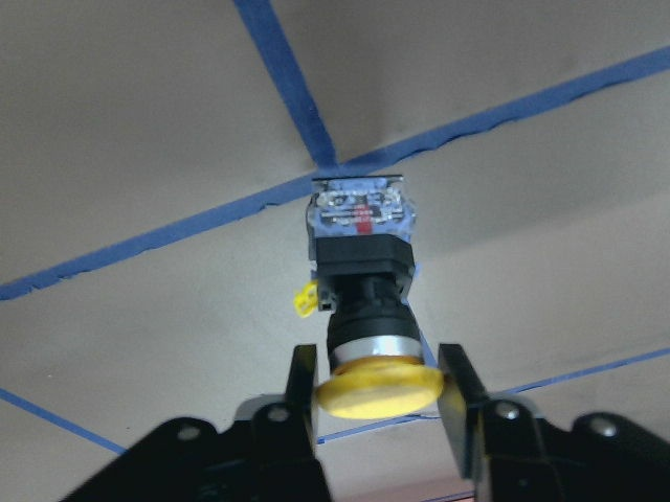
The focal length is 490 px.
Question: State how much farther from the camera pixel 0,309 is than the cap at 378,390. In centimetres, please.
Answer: about 10.8 cm

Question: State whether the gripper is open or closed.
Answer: The gripper is partly open, with its fingers on either side of the yellow button head.

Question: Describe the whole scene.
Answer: A black two-fingered gripper reaches in from the bottom of the view, with a push-button switch between its fingers. The switch has a round yellow head, a silver collar, a black body and a clear plastic block at its far end. Behind it is a pale surface crossed by strips of blue tape.

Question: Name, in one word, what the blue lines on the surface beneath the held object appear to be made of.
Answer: Tape

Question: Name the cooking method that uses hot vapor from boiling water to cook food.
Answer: Steaming

